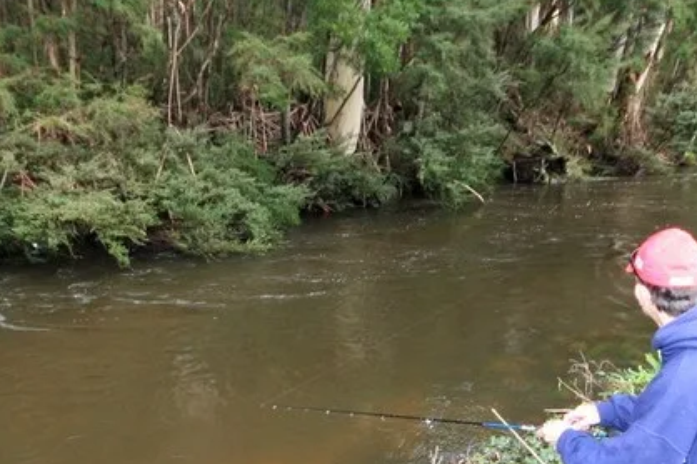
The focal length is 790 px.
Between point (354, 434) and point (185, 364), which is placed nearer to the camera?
point (354, 434)

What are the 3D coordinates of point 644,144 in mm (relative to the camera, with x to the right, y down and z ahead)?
(7149, -1990, 19964)

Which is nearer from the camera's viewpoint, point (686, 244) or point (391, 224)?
point (686, 244)

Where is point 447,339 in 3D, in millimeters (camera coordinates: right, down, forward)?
(1018, 1140, 8128)

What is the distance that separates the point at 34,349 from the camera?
7678 mm

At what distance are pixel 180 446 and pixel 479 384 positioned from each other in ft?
8.82

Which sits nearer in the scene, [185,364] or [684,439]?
[684,439]

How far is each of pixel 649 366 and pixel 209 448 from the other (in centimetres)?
390

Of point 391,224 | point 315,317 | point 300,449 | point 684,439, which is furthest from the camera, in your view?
point 391,224

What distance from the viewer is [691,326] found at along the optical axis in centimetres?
206

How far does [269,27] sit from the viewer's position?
13.7 m

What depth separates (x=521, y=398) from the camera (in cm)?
652

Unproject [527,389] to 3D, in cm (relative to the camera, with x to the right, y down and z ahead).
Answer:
(153, 137, 671)

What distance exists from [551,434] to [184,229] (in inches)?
365

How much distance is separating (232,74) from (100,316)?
578 cm

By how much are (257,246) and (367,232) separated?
95.1 inches

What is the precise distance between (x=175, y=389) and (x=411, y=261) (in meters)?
5.27

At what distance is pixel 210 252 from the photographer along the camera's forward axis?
37.0ft

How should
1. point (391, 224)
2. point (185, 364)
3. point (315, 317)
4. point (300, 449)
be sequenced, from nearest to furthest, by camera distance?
point (300, 449)
point (185, 364)
point (315, 317)
point (391, 224)

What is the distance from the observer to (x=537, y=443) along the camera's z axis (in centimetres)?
489

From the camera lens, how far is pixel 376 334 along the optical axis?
327 inches

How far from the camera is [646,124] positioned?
20462 millimetres

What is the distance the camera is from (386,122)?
51.7 ft
